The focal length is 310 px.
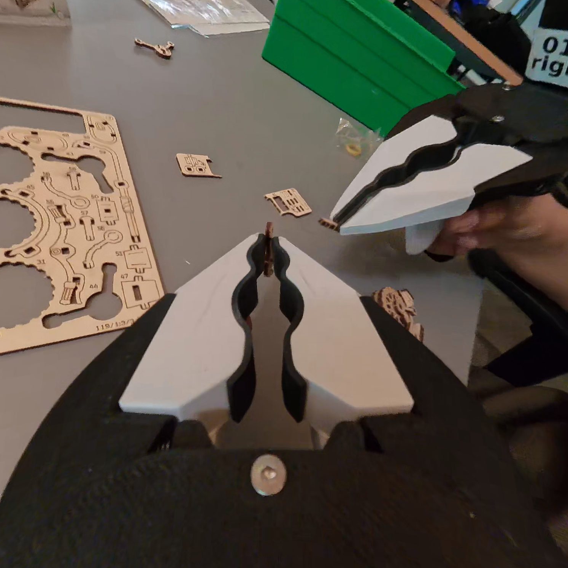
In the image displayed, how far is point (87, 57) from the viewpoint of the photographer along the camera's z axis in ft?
0.771

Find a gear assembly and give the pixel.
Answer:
(399,308)

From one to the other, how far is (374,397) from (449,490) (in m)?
0.019

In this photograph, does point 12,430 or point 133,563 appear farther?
point 12,430

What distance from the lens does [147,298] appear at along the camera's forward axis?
16.5 centimetres

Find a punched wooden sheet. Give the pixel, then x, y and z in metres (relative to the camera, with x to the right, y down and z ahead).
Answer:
[27,217], at (-0.137, -0.036, 0.157)

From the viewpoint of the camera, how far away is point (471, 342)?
0.939 ft

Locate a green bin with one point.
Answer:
(343, 59)

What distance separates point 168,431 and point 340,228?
11.8 cm

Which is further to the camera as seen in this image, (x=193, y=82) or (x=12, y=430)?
(x=193, y=82)

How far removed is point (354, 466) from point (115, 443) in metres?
0.044

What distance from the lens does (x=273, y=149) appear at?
0.295 metres

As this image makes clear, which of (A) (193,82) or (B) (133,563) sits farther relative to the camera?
(A) (193,82)

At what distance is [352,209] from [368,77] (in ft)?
1.071

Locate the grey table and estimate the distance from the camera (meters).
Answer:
(225, 106), 0.293 meters

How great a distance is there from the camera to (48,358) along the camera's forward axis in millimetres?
134

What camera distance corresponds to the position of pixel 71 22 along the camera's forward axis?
0.247 meters

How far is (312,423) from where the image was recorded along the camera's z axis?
0.077m

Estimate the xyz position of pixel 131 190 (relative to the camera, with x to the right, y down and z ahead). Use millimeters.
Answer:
(-99, -62, 193)

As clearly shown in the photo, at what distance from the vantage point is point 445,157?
0.577ft

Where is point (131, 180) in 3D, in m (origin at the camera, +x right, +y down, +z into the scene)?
(-0.101, -0.069, 0.196)
